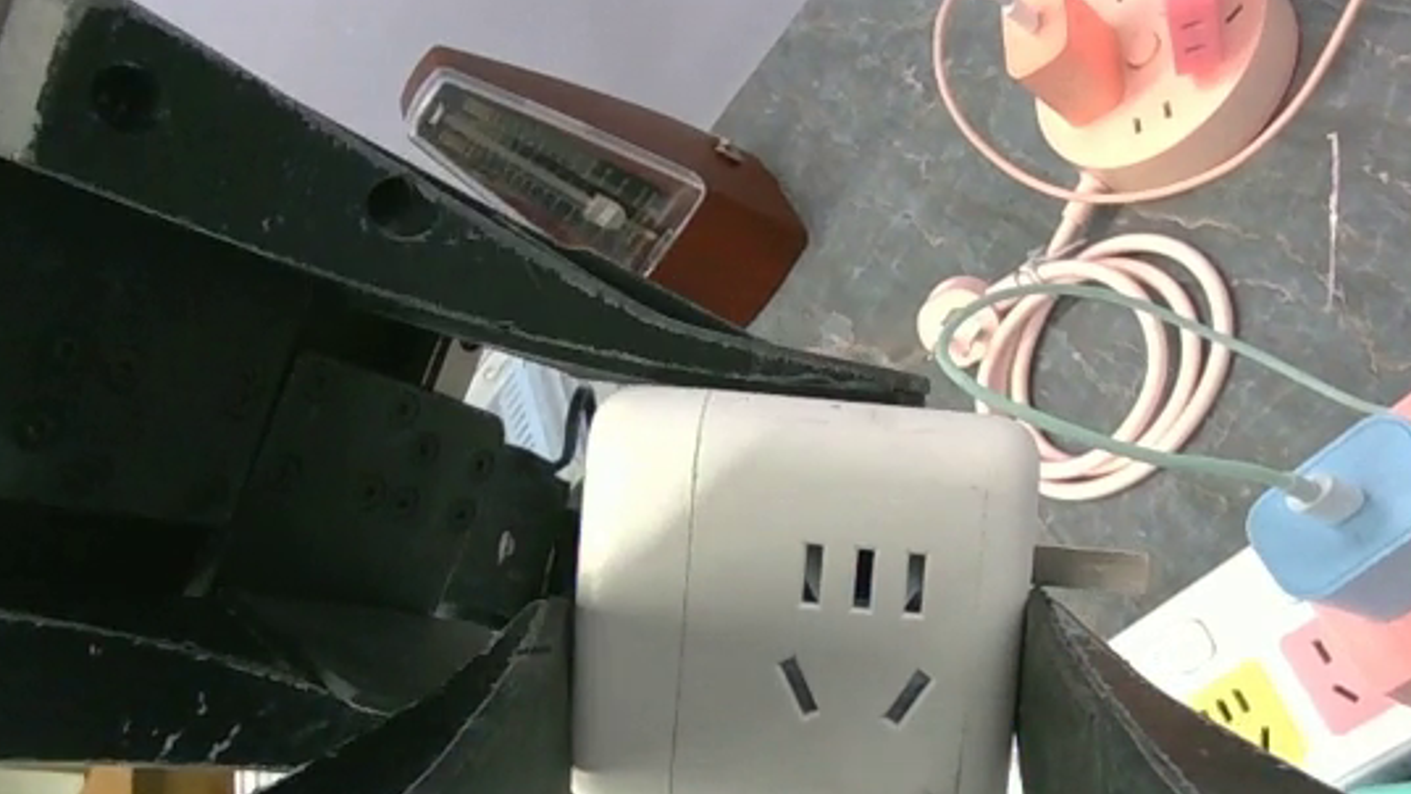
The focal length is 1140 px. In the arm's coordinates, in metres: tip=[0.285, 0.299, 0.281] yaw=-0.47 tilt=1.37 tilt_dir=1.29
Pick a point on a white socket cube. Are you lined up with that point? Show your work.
White socket cube: pixel (760, 516)
Going straight down, the gripper lands at: (805, 623)
Gap right in the image ≈ 0.007 m (as if seen from straight overhead; perspective puts the point's pixel left of the landing spot)
Gap up in the image ≈ 0.008 m
Image right, in the arm's axes = (cos(yaw), sin(yaw)) = (cos(-0.47), sin(-0.47)) = (0.892, -0.453)
Image up, in the arm's axes = (-sin(yaw), cos(yaw)) = (0.453, 0.892)
Move = gap right * image right + gap up * image up = 0.007 * (0.892, -0.453) + 0.008 * (0.453, 0.892) = (0.010, 0.004) m
Target = tip + move = (0.285, 0.299) + (0.010, 0.004) = (0.295, 0.303) m
Length of the move = sqrt(0.010^2 + 0.004^2) = 0.011 m
Lined up (within 0.02 m)? 0.011 < 0.02, so yes
